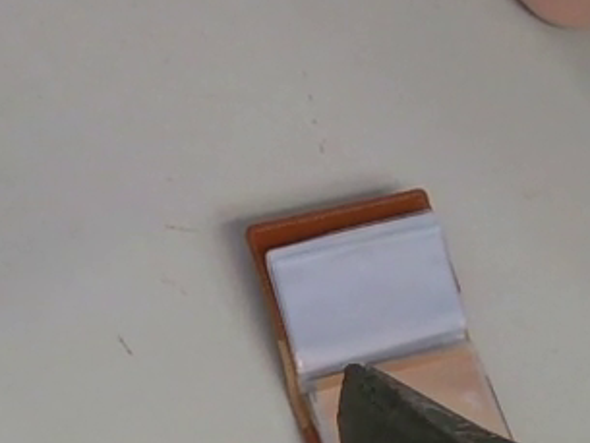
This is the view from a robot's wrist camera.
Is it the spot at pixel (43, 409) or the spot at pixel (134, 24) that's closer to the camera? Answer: The spot at pixel (43, 409)
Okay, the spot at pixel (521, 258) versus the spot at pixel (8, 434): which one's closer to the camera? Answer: The spot at pixel (8, 434)
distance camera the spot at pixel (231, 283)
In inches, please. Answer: 16.2 in
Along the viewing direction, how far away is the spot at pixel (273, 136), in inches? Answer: 17.9 in
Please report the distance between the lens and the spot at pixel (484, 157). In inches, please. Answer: 19.7 in
